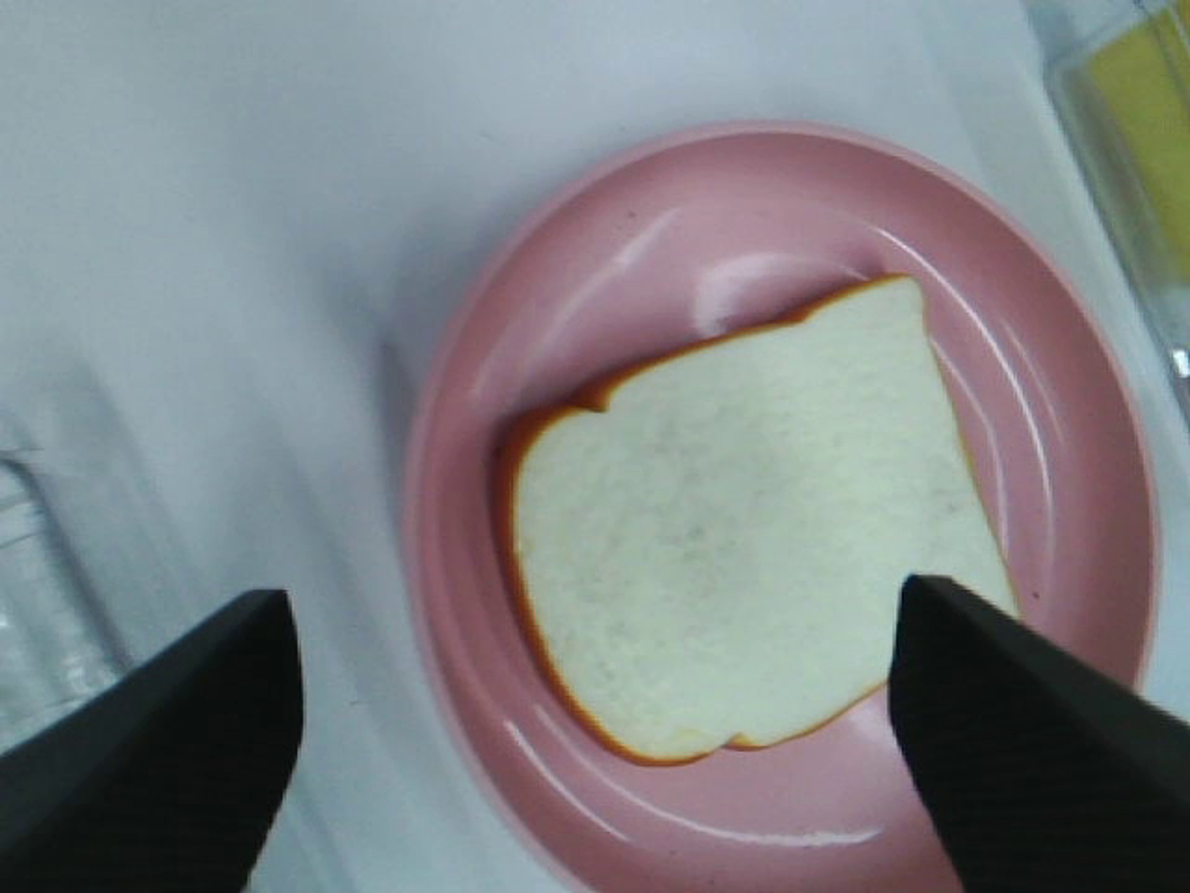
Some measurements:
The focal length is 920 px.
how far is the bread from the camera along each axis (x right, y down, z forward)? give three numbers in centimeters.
(3.1, 2.9, 23.0)
